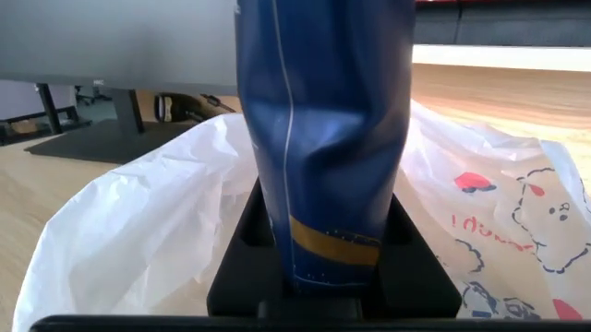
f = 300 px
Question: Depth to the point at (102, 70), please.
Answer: 51 centimetres

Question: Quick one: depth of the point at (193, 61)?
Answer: 47 centimetres

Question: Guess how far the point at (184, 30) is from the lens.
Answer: 47 centimetres

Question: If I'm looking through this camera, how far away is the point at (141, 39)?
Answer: 49 centimetres

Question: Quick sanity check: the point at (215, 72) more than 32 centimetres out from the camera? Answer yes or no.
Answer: yes

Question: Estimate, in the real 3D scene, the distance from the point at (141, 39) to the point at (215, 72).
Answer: 14 centimetres

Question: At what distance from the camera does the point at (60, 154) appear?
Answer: 51 centimetres

